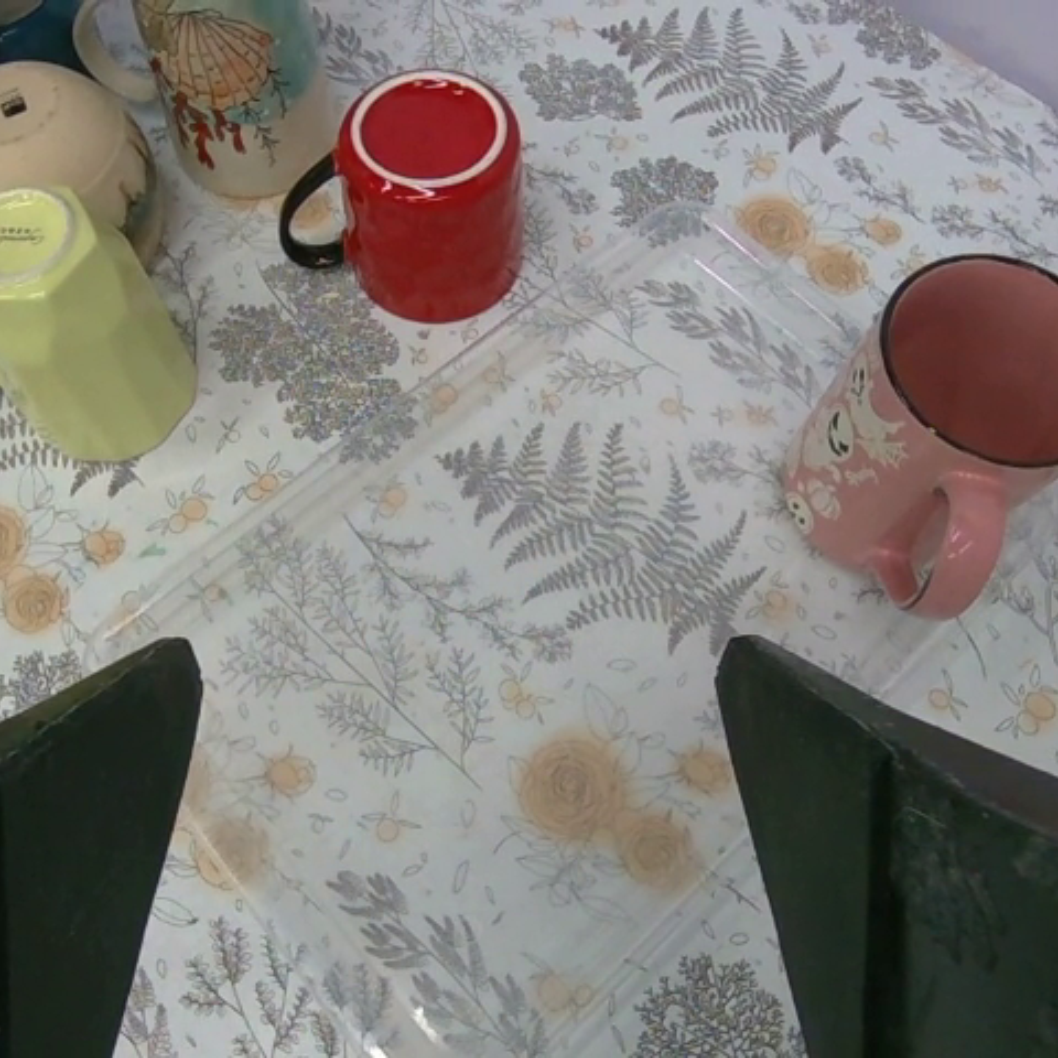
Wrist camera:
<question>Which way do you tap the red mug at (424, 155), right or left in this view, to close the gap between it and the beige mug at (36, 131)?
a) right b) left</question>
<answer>b</answer>
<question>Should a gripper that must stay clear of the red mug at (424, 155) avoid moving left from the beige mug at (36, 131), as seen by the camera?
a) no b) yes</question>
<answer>a</answer>
